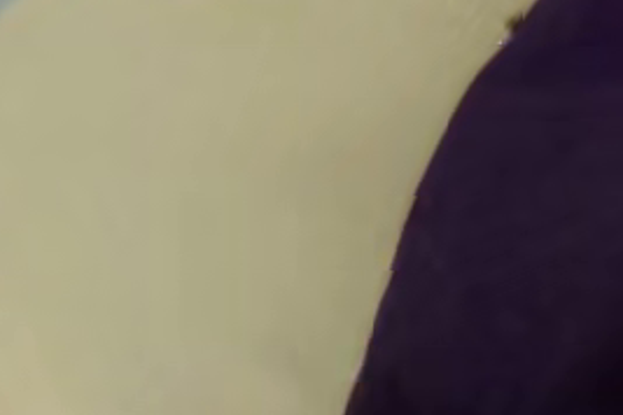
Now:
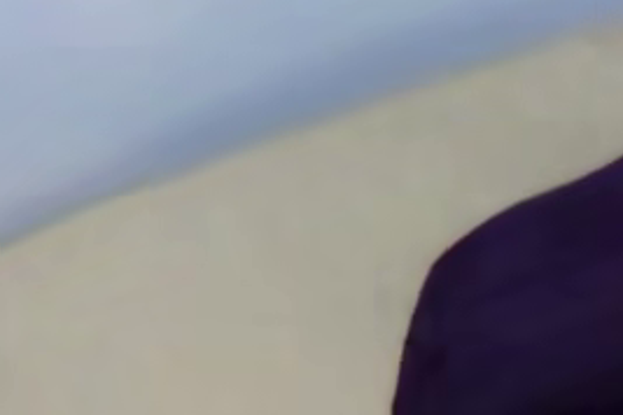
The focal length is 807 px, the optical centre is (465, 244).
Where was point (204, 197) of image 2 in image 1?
out of view
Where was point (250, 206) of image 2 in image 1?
out of view
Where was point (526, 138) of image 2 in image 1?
[108, 22]
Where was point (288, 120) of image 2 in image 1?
out of view
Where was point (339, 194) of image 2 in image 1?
out of view
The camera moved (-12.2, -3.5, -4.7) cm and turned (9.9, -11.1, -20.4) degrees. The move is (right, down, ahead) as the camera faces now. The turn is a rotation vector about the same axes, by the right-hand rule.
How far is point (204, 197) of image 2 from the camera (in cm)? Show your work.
Same point in image 1: out of view, so can't triangulate
Estimated depth ≈ 52.3 cm
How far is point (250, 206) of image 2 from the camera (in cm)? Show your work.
Same point in image 1: out of view, so can't triangulate
Estimated depth ≈ 51.7 cm
